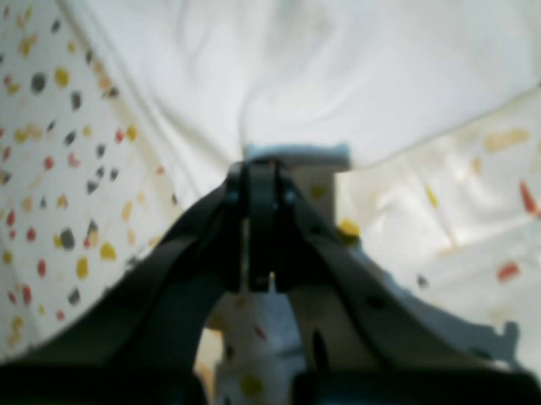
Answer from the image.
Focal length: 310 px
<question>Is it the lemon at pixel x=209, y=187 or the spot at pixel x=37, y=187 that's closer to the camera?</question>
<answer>I can't spot any lemon.</answer>
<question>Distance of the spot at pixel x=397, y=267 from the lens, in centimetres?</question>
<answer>12cm</answer>
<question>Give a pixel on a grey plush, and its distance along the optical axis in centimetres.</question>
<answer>I can't spot any grey plush.</answer>
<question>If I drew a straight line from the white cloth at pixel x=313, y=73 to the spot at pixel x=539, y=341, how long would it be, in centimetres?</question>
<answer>12cm</answer>
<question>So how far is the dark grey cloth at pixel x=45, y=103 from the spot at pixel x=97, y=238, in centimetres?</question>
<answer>I don't see any dark grey cloth in this image.</answer>
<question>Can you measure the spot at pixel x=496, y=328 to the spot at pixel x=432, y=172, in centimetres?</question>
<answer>6cm</answer>
